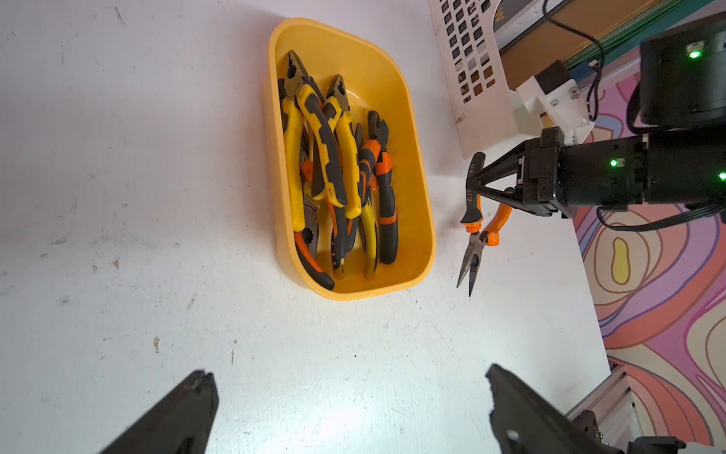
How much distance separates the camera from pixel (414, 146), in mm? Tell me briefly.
In this image, the depth of pixel (414, 146) is roughly 324 mm.
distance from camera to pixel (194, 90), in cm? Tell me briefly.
Seen from the camera, pixel (194, 90) lies at a depth of 25.7 cm.
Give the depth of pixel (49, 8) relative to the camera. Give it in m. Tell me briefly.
The range from the camera to pixel (49, 8) is 0.208 m.
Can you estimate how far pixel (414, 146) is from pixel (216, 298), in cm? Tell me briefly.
The actual distance between pixel (216, 298) and pixel (414, 146) is close to 24.3 cm.
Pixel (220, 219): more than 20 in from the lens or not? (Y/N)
N
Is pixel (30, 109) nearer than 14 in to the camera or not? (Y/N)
Y
